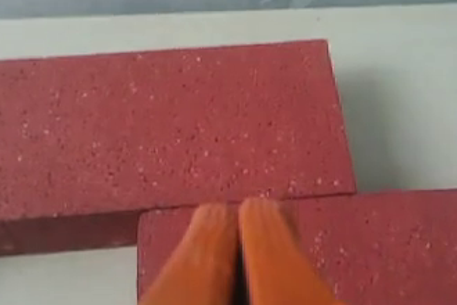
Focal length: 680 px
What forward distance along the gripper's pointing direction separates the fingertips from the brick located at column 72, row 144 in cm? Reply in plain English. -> About 26.7 cm, forward only.
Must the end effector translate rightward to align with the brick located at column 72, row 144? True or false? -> false
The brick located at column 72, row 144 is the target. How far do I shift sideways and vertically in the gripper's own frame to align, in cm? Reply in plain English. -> It's 9.9 cm to the left and 11.2 cm down.
